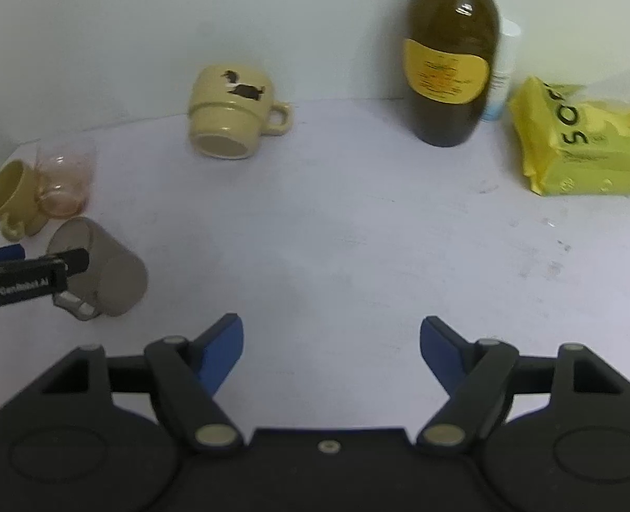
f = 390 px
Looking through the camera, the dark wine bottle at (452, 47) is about 0.265 meters away.
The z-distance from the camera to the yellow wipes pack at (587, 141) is 0.270 meters.
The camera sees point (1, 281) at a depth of 0.176 meters.
